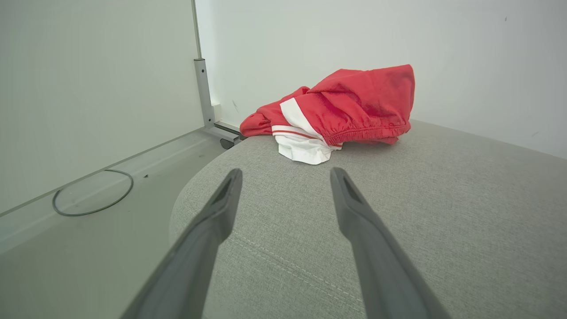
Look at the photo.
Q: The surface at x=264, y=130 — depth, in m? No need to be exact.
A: 0.42 m.
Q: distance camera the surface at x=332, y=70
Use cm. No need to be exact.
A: 75 cm.
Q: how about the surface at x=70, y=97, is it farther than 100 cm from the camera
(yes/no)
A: No.
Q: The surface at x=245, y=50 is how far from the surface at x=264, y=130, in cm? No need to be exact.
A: 64 cm.
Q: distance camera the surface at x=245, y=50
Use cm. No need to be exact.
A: 89 cm.
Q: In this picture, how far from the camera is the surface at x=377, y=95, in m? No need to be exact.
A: 0.30 m.
